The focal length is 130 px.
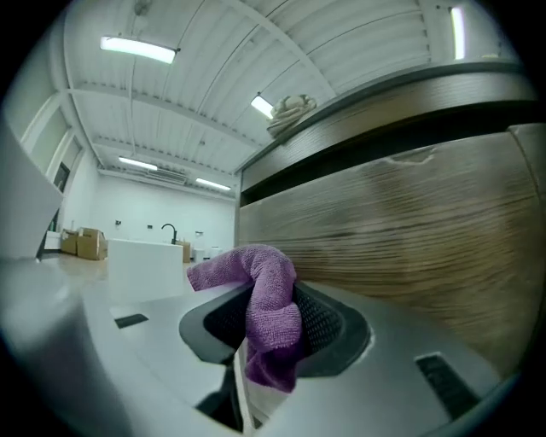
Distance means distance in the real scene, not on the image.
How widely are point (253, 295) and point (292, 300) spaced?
31 mm

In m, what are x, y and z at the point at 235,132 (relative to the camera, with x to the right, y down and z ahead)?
(-0.812, -1.796, 2.360)

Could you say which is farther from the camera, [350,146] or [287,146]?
[287,146]

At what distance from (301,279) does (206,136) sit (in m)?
3.30

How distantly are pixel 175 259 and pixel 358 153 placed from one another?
151.5cm

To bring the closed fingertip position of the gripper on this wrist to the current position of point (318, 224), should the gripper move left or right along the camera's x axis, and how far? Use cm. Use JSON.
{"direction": "right", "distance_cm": 5.0}

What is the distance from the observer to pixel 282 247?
148 millimetres

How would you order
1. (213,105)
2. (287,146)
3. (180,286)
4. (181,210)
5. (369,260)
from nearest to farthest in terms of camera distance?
(369,260)
(287,146)
(180,286)
(213,105)
(181,210)

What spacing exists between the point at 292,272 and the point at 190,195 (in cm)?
526.7

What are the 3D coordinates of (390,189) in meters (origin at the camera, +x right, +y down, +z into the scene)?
(0.090, -0.022, 0.080)

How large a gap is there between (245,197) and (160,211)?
501.9cm

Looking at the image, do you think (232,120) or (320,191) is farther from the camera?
(232,120)

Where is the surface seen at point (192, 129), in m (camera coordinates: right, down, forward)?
(-1.710, -1.875, 2.134)

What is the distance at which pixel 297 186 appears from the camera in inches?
5.72

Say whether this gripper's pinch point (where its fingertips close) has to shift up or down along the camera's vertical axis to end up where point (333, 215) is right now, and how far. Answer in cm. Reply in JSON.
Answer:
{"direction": "up", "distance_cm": 5.6}

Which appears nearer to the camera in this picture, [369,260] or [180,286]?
[369,260]

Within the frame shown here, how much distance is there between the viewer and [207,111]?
179.8 cm

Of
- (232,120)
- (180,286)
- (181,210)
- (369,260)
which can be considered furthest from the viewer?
(181,210)

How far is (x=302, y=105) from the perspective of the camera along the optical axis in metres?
0.14

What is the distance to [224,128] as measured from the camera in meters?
2.19

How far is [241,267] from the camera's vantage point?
102mm

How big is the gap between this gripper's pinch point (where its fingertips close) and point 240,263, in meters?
0.03

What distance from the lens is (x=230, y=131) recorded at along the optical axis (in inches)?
90.06

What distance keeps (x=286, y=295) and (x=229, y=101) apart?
268.8cm

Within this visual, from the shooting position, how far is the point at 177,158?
2.89 meters

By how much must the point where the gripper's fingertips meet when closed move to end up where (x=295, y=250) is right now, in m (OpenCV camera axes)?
(0.030, -0.019, 0.028)

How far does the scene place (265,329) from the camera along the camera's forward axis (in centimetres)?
7.0
